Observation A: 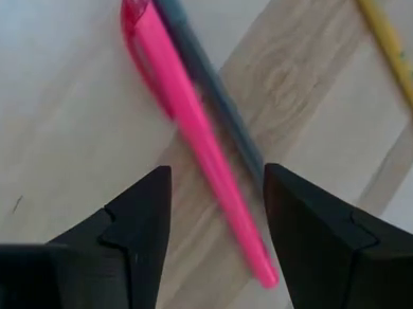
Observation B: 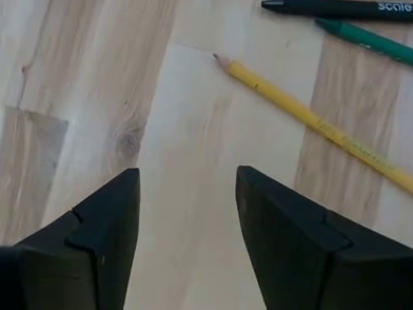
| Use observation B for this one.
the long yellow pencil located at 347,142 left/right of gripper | right |
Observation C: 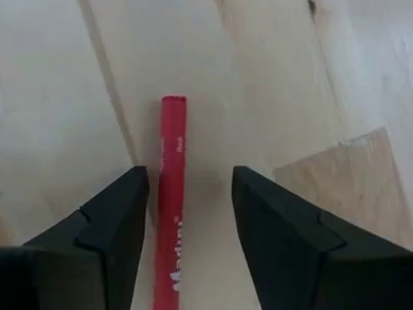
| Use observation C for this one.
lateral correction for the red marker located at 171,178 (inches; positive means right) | -0.3 |
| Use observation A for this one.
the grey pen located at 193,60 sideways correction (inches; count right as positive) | -0.3 |
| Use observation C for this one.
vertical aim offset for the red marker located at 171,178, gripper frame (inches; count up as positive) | +0.4 |
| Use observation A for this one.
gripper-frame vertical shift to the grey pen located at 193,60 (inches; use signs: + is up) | +1.2 |
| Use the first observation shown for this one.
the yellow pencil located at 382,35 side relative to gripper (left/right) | right |
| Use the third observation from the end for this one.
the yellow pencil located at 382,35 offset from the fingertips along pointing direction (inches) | 2.6 |
